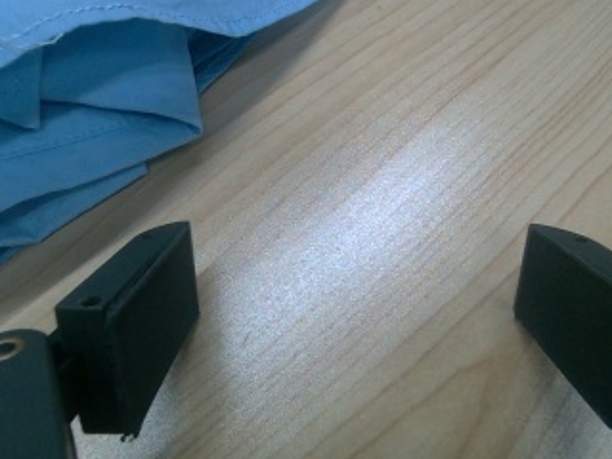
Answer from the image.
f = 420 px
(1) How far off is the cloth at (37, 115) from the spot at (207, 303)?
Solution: 6.1 cm
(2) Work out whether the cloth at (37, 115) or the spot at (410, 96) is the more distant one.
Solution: the spot at (410, 96)
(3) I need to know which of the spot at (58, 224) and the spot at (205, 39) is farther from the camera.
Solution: the spot at (205, 39)
